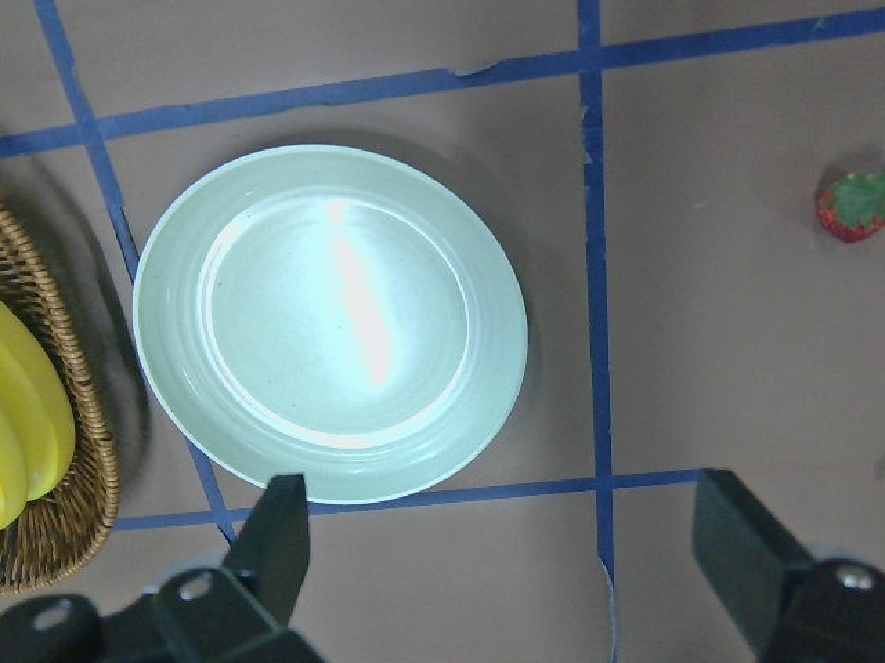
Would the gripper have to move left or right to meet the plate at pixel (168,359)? Left
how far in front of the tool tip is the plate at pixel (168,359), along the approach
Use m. Around 0.176 meters
